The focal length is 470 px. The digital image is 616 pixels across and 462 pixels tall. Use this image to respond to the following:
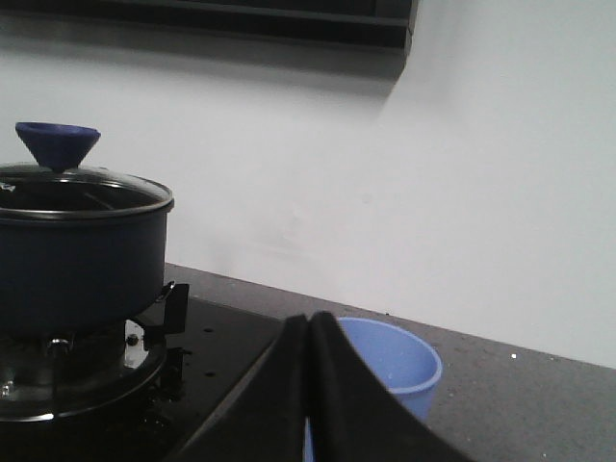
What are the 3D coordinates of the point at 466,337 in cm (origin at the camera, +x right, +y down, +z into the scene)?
(18.1, 13.6, 55.5)

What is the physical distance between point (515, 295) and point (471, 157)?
0.557ft

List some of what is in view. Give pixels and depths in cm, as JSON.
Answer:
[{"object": "light-blue cup", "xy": [390, 361], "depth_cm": 30.7}, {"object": "grey stone counter", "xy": [520, 395], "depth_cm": 45.0}]

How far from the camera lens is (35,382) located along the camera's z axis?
1.121 feet

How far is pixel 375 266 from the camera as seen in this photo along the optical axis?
0.592m

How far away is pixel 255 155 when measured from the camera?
0.610m

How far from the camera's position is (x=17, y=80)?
0.693m

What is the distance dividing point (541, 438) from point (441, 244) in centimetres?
23.3

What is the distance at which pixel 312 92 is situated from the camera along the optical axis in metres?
0.575

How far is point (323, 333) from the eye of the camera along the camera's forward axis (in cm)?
9.9

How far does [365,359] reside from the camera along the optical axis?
0.322 metres

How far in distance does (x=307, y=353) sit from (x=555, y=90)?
20.14 inches

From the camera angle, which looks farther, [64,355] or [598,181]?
[598,181]

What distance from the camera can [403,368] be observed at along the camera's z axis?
0.975 ft

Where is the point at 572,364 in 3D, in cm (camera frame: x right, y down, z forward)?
(28.5, 15.7, 52.1)

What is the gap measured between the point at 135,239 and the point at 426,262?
355mm

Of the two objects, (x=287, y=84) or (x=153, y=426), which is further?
(x=287, y=84)

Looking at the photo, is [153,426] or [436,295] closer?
[153,426]
